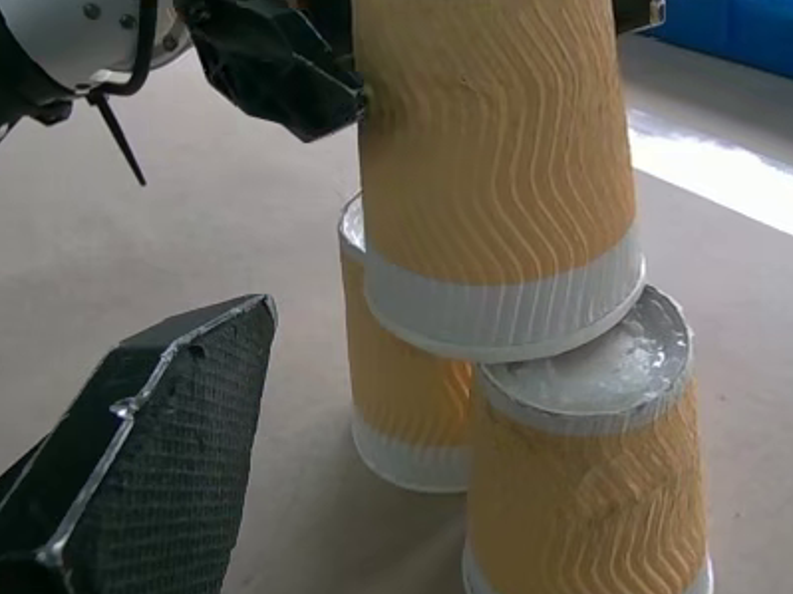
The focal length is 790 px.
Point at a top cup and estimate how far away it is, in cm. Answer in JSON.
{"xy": [493, 136], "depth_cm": 16.0}
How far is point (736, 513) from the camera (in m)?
0.238
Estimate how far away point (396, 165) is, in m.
0.170
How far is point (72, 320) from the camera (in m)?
0.351
